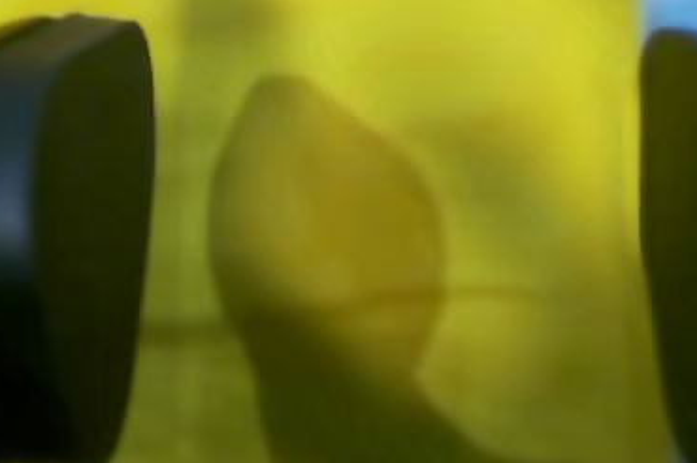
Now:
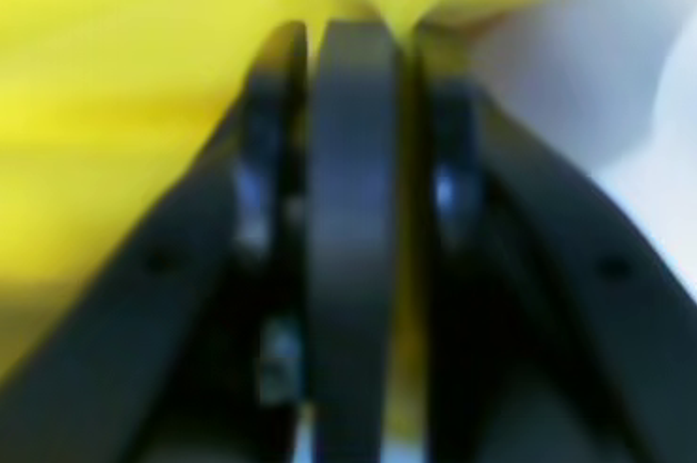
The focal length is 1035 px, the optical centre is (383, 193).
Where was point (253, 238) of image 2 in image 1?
on the gripper
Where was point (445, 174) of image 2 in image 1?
on the gripper
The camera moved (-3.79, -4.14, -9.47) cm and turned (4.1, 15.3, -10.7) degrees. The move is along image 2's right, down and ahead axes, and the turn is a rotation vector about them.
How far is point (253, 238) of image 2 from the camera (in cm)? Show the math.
Same point in image 1: it moves with the camera, so can't triangulate
Depth ≈ 8.9 cm
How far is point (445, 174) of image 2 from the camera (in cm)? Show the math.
Same point in image 1: it moves with the camera, so can't triangulate
Depth ≈ 9.4 cm
